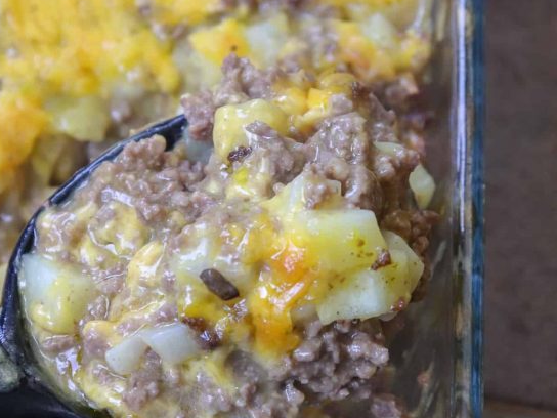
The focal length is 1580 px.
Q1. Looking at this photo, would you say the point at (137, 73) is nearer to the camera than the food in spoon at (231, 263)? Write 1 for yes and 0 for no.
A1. 0

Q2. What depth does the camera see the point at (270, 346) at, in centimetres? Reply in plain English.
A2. That's 36.3 cm.

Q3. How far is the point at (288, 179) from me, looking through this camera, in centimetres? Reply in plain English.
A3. The camera is 37.0 cm from the point at (288, 179).

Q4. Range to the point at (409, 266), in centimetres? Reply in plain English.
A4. The camera is 37.2 cm from the point at (409, 266).

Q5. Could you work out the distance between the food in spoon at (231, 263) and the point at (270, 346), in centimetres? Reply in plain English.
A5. It's about 2.2 cm.

